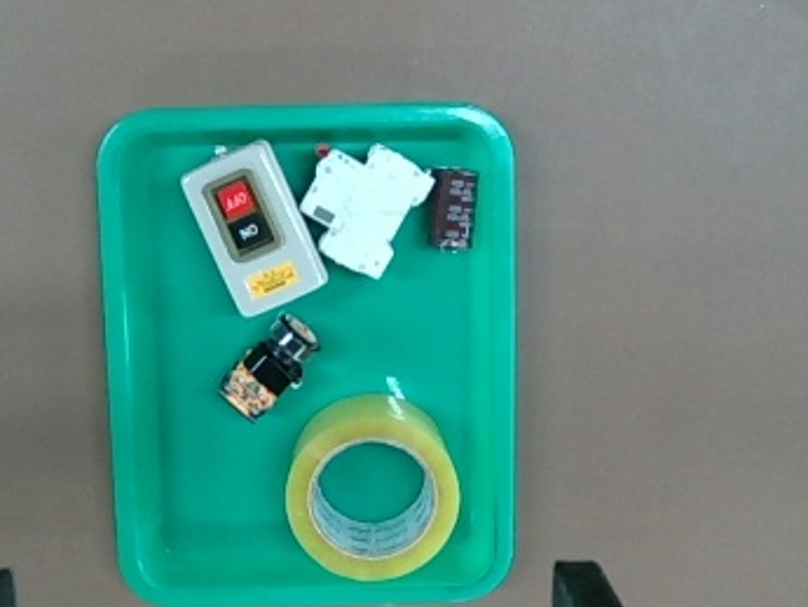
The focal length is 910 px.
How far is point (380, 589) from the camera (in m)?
0.625
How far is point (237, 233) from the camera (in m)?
0.556
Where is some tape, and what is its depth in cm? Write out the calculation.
Pixel: (352, 547)
Edge pixels: (372, 394), (372, 580)
Size in the image = 580 - 394 = 186 px
Real size ≈ 11.8 cm
Distance from the camera = focal length * real size / size in the image = 910 * 11.8 / 186 = 57.7 cm
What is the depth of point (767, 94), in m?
0.600
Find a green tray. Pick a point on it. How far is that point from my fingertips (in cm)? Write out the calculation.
Where the fingertips would meet: pixel (290, 583), depth ≈ 16.4 cm
Green tray: pixel (207, 540), depth ≈ 63.4 cm
Ahead = object depth - fingertip depth = 63.4 - 16.4 = 47.0 cm
Right of the fingertips ≈ -8.8 cm
Down from the fingertips ≈ 14.8 cm
Straight-line distance = sqrt(ahead^2 + right^2 + down^2) = sqrt(47.0^2 + (-8.8)^2 + 14.8^2) = 50.1 cm
